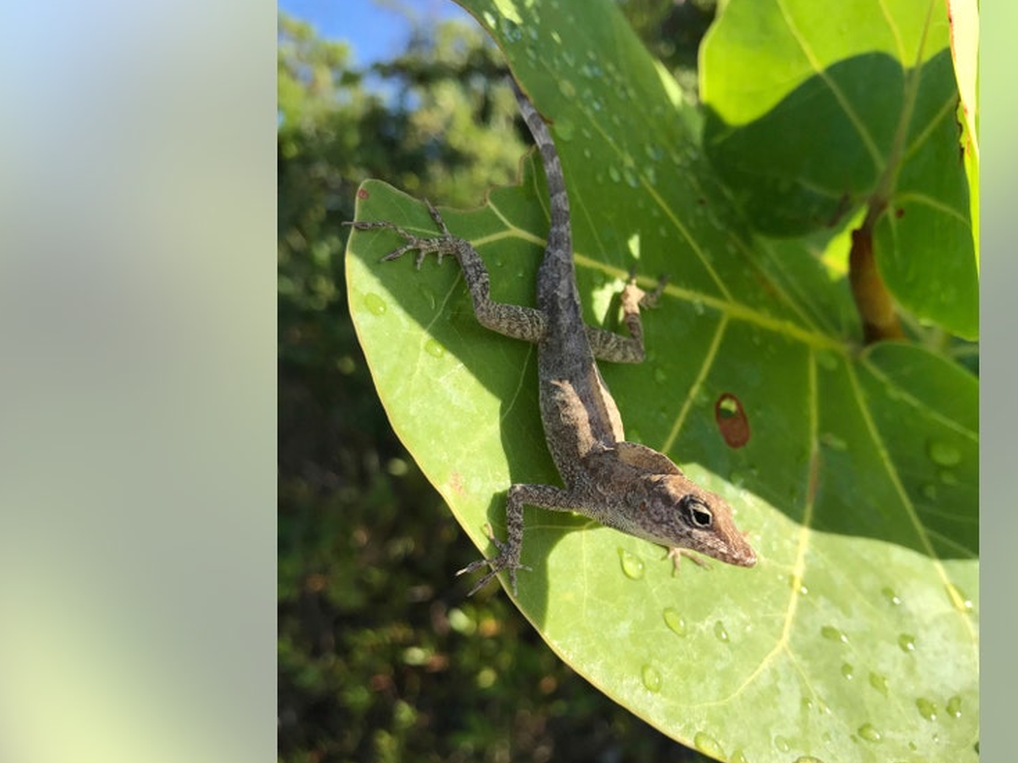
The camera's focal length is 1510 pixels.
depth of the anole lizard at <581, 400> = 21.9cm
